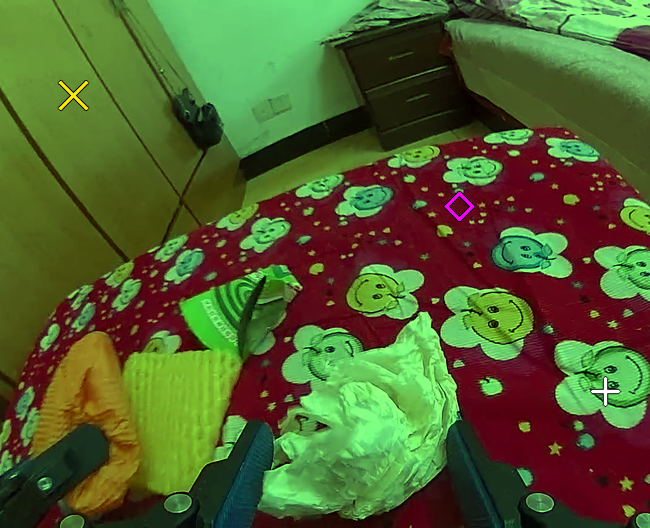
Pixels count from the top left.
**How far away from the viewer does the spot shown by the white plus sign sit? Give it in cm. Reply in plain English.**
9.9 cm, roughly.

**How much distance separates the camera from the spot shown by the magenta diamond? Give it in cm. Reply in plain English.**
About 20.5 cm.

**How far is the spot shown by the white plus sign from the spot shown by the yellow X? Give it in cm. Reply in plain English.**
approx 104.4 cm

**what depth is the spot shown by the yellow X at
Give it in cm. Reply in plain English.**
Roughly 71.3 cm.

